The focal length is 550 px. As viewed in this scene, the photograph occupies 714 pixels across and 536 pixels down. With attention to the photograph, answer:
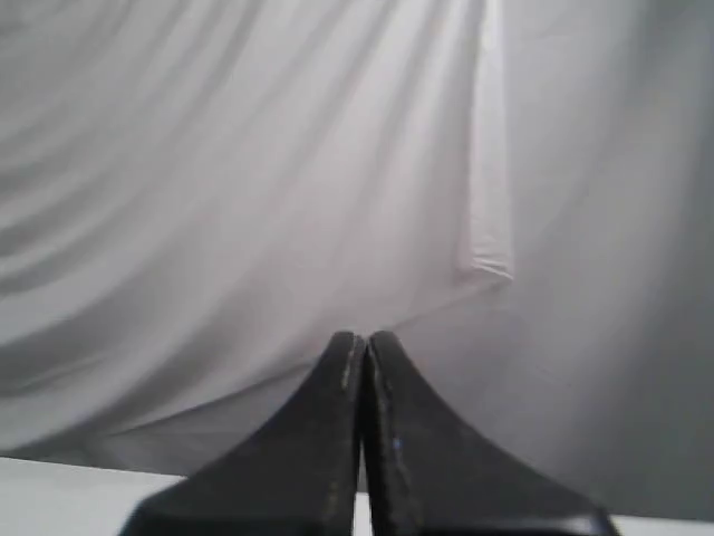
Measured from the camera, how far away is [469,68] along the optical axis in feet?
3.203

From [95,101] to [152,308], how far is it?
0.437 m

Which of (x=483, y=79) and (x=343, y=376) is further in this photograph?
(x=483, y=79)

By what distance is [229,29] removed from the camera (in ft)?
3.419

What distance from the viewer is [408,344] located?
1.108 m

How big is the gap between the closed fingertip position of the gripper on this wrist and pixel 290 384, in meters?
1.103

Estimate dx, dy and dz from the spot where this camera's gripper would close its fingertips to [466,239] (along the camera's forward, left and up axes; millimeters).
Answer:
(900, -204, 46)

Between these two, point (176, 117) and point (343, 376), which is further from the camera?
point (176, 117)

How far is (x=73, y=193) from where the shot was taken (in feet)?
3.726

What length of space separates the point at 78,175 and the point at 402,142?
0.663m

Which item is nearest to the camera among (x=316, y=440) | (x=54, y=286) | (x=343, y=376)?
(x=316, y=440)

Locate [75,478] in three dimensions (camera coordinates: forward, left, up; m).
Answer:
(0.841, 0.425, -0.352)

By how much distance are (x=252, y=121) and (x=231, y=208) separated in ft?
0.593

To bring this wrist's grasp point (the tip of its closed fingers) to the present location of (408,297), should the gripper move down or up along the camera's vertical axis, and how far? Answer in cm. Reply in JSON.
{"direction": "down", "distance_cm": 6.8}

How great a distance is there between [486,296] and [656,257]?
0.952 ft

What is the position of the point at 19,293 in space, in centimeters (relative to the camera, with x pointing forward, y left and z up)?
(116.4, 70.5, -9.9)

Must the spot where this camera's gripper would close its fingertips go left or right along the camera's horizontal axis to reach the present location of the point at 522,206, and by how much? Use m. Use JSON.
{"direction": "right", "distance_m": 0.299}

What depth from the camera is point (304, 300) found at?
1150 millimetres

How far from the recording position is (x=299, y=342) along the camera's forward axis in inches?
45.52

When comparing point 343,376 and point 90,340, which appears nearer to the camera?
point 343,376

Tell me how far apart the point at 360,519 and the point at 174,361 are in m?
0.632

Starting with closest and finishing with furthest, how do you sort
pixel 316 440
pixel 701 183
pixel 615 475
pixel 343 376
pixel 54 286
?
pixel 316 440 → pixel 343 376 → pixel 701 183 → pixel 615 475 → pixel 54 286

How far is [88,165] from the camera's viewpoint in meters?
1.127

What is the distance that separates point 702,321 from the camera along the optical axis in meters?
0.932

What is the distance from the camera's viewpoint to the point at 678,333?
945 mm

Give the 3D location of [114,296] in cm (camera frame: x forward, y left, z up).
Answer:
(116.5, 50.8, -10.6)

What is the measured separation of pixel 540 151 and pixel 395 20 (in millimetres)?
345
